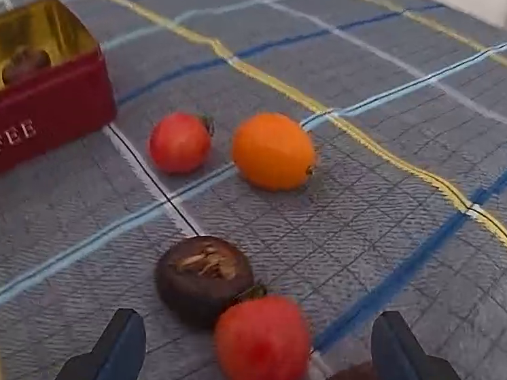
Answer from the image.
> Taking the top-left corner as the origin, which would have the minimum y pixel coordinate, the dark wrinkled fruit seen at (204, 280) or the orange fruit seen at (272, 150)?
The orange fruit.
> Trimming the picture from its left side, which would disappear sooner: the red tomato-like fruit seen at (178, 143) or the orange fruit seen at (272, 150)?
The red tomato-like fruit.
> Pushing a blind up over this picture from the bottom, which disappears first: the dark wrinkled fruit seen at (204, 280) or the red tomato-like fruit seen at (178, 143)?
The dark wrinkled fruit.
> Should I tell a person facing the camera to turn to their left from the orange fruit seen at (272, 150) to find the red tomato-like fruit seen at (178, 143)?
No.
